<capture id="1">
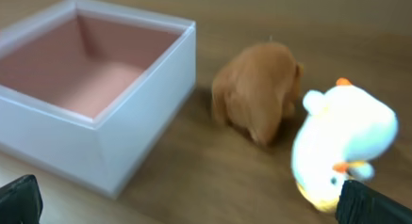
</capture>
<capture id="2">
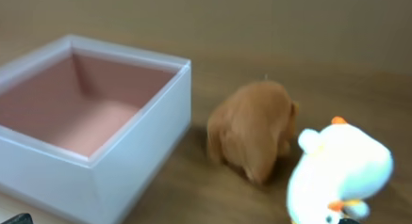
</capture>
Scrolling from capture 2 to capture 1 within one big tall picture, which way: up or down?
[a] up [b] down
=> [b]
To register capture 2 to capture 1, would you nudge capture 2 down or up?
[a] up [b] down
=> [a]
